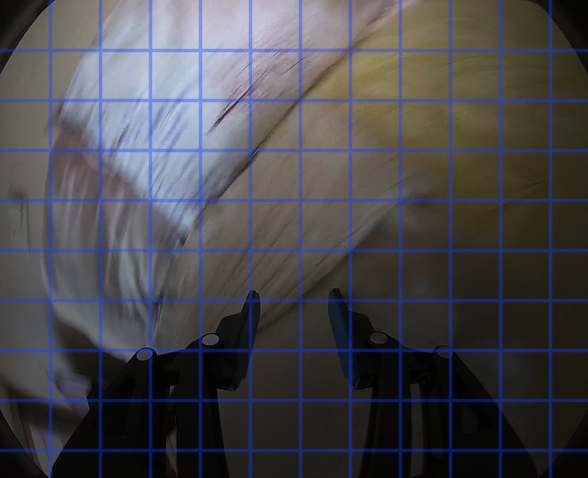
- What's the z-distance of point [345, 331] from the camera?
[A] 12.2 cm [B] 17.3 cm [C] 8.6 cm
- C
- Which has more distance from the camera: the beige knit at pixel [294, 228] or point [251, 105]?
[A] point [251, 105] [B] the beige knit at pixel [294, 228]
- A
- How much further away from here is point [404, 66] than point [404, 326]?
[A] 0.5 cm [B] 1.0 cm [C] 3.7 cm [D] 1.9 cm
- C
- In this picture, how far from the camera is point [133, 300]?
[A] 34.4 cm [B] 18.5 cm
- A
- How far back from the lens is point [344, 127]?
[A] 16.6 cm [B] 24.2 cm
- A
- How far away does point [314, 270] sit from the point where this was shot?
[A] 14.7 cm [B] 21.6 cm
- A
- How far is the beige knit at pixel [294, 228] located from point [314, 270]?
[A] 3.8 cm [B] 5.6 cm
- A
